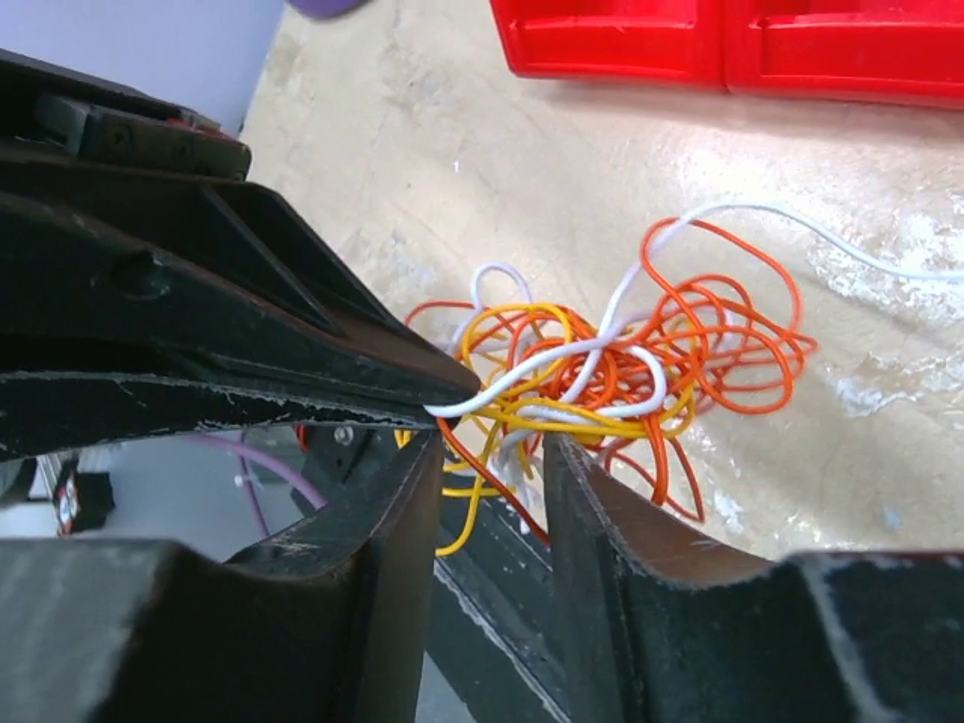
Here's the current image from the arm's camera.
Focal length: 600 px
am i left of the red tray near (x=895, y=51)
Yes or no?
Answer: Yes
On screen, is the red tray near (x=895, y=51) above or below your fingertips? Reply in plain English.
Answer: The red tray near (x=895, y=51) appears above the fingertips in the picture.
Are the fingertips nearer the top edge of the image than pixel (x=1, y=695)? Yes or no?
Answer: Yes.
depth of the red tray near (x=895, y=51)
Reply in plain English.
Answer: That's 19.6 cm.
